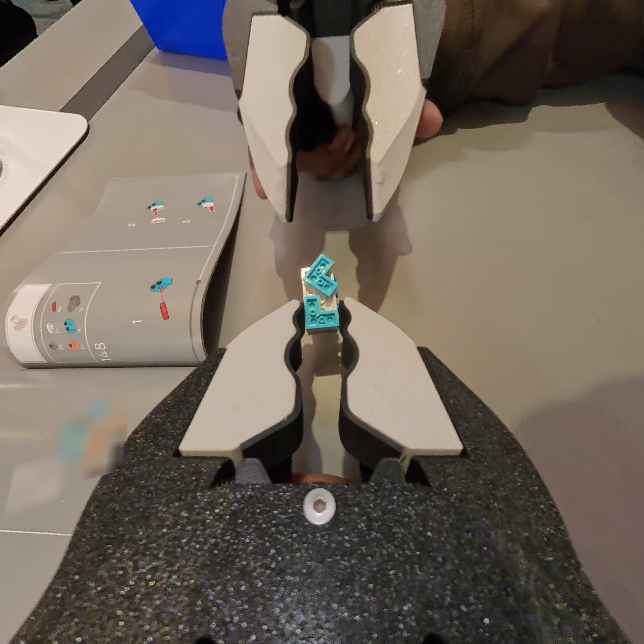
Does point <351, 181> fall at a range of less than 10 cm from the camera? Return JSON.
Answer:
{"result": false}
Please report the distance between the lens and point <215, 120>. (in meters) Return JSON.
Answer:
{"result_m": 0.275}
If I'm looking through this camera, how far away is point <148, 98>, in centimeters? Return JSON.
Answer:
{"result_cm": 29.8}
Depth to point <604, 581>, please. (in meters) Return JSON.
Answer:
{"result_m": 0.124}
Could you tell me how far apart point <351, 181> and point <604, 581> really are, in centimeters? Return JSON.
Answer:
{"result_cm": 28.1}
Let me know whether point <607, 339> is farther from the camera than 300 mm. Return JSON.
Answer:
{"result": false}
